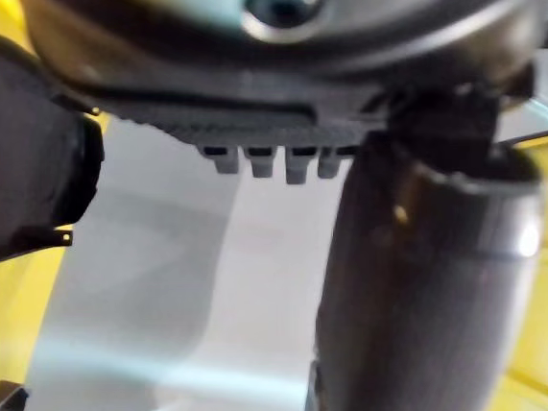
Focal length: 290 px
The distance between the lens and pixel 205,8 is 4.3 cm.
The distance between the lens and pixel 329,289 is 6.5 cm.
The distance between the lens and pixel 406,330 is 5.1 cm.
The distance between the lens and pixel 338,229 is 6.4 cm.
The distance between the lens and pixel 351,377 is 6.0 cm.
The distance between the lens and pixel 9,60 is 20.4 cm.
